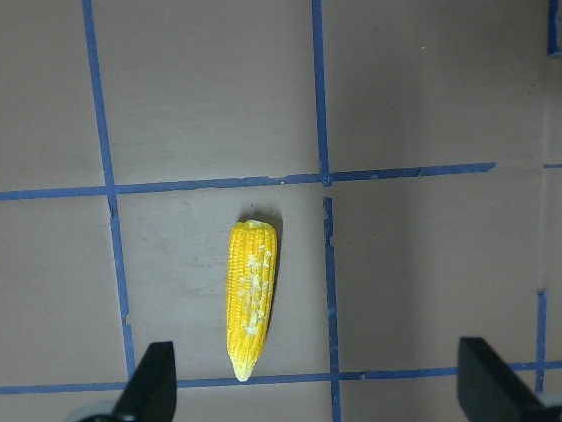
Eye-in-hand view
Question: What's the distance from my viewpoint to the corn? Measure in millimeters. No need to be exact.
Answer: The corn has a depth from the camera of 481mm.

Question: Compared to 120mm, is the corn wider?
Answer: Nope.

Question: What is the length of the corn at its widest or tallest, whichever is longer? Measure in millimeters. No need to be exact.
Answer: The estimated length of the corn is 177mm.

